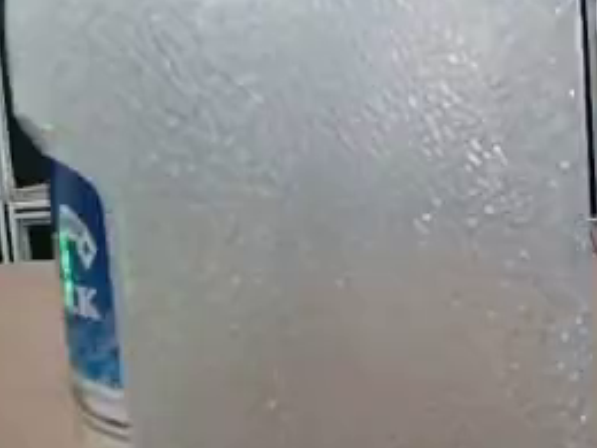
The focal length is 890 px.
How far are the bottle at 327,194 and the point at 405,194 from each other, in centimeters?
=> As the crow flies, the bottle at 327,194 to the point at 405,194 is 1.0 cm.
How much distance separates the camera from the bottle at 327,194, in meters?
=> Measured from the camera, the bottle at 327,194 is 0.109 m away.
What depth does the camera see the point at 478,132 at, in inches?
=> In this image, the depth of the point at 478,132 is roughly 4.4 in.
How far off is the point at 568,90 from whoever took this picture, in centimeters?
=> From where the picture was taken, the point at 568,90 is about 11.6 cm away.
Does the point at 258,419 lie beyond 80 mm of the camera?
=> Yes.
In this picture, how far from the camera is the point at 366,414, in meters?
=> From the viewpoint of this photo, the point at 366,414 is 0.113 m away.
